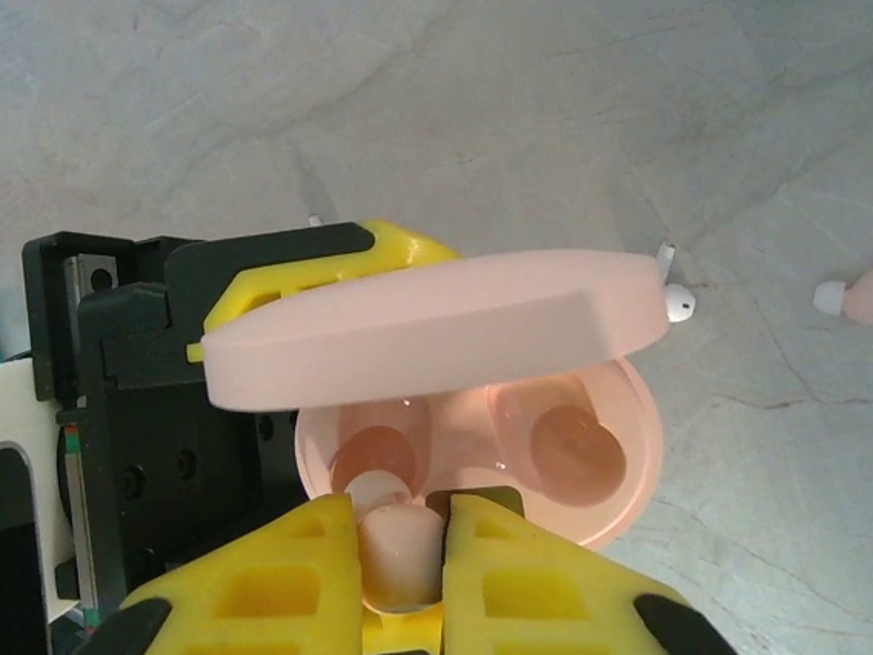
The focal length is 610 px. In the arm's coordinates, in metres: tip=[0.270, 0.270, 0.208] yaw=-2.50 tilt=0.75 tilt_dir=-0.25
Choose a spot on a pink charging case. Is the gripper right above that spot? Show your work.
Pink charging case: at (583, 457)
Going straight down, the gripper lands at: (629, 424)
Error right in the picture ~ 0.023 m (measured parallel to the ground, though from here the point appears left of the landing spot)
Error up in the picture ~ 0.011 m (measured parallel to the ground, though from here the point appears below the landing spot)
Picture right, in the arm's axes = (cos(yaw), sin(yaw)) = (cos(-2.50), sin(-2.50)) = (-0.801, -0.598)
Picture up, in the arm's axes = (-sin(yaw), cos(yaw)) = (0.598, -0.801)
Move = error right * picture right + error up * picture up = 0.023 * (-0.801, -0.598) + 0.011 * (0.598, -0.801) = (-0.012, -0.023) m
New position = tip + move = (0.270, 0.270) + (-0.012, -0.023) = (0.258, 0.247) m
Distance to move = sqrt((-0.012)**2 + (-0.023)**2) = 0.026 m
Lined up (within 0.02 m)? 0.026 >= 0.02, so no
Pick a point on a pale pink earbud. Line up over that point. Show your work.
Pale pink earbud: at (398, 541)
Going straight down, the gripper lands at: (629, 424)
Error right in the picture ~ 0.005 m (measured parallel to the ground, though from here the point appears left of the landing spot)
Error up in the picture ~ 0.002 m
Picture right, in the arm's axes = (cos(yaw), sin(yaw)) = (cos(-2.50), sin(-2.50)) = (-0.801, -0.598)
Picture up, in the arm's axes = (-sin(yaw), cos(yaw)) = (0.598, -0.801)
Move = error right * picture right + error up * picture up = 0.005 * (-0.801, -0.598) + 0.002 * (0.598, -0.801) = (-0.003, -0.005) m
New position = tip + move = (0.270, 0.270) + (-0.003, -0.005) = (0.267, 0.265) m
Distance to move = sqrt((-0.003)**2 + (-0.005)**2) = 0.006 m
Lined up before moving (within 0.02 m)? 0.006 < 0.02, so yes
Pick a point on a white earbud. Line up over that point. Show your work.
White earbud: at (680, 300)
Going straight down, the gripper lands at: (629, 424)
Error right in the picture ~ 0.023 m
Error up in the picture ~ 0.051 m
Picture right, in the arm's axes = (cos(yaw), sin(yaw)) = (cos(-2.50), sin(-2.50)) = (-0.801, -0.598)
Picture up, in the arm's axes = (-sin(yaw), cos(yaw)) = (0.598, -0.801)
Move = error right * picture right + error up * picture up = 0.023 * (-0.801, -0.598) + 0.051 * (0.598, -0.801) = (0.012, -0.055) m
New position = tip + move = (0.270, 0.270) + (0.012, -0.055) = (0.282, 0.215) m
Distance to move = sqrt(0.012**2 + (-0.055)**2) = 0.056 m
Lined up before moving (within 0.02 m)? 0.056 >= 0.02, so no
